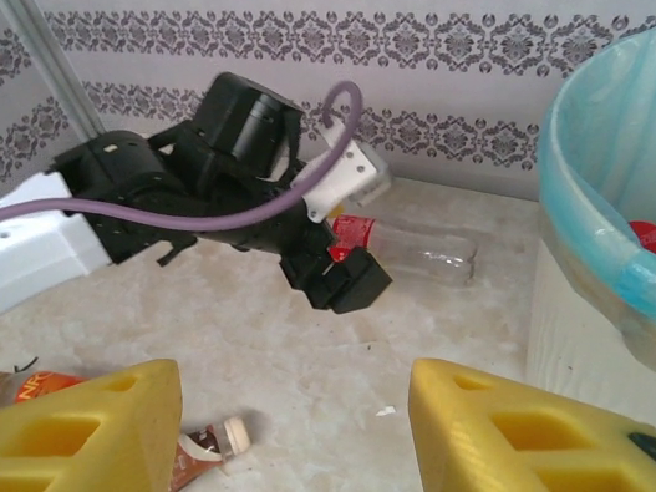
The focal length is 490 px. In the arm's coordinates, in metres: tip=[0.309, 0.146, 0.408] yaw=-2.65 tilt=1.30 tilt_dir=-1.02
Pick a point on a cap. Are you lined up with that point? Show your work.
Cap: at (234, 426)
Going straight down, the gripper lands: below the image
Gap right in the image ≈ -0.130 m
Gap up in the image ≈ 0.155 m
Image right, in the arm's axes = (cos(yaw), sin(yaw)) = (cos(-2.65), sin(-2.65)) = (-0.882, -0.472)
Image up, in the arm's axes = (-sin(yaw), cos(yaw)) = (0.472, -0.882)
Move = gap right * image right + gap up * image up = -0.130 * (-0.882, -0.472) + 0.155 * (0.472, -0.882) = (0.188, -0.075) m
Goal = tip + move = (0.309, 0.146) + (0.188, -0.075) = (0.497, 0.071) m
Length of the move = sqrt(0.188^2 + (-0.075)^2) = 0.202 m
Lined up (within 0.02 m)? 0.202 >= 0.02, so no
